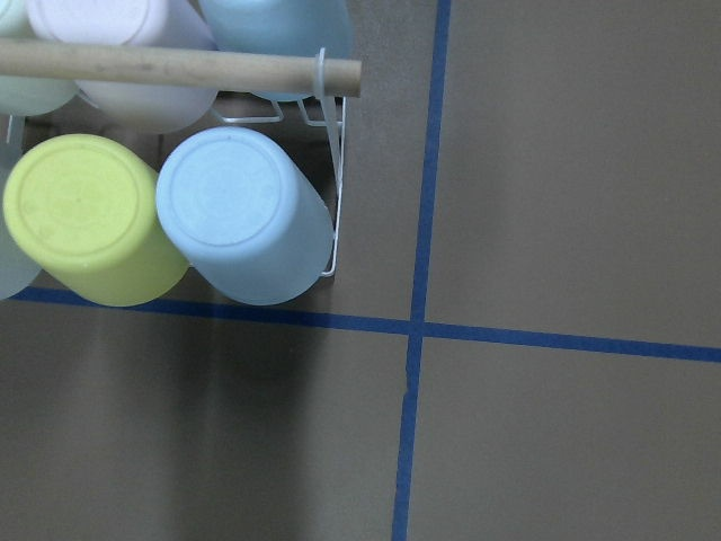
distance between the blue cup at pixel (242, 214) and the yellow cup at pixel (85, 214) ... 6.3 centimetres
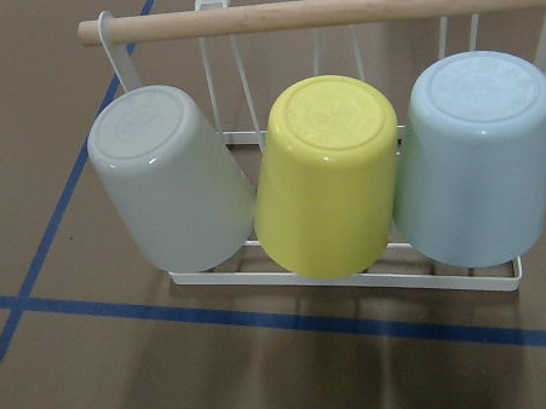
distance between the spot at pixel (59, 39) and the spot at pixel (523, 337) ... 52.2 centimetres
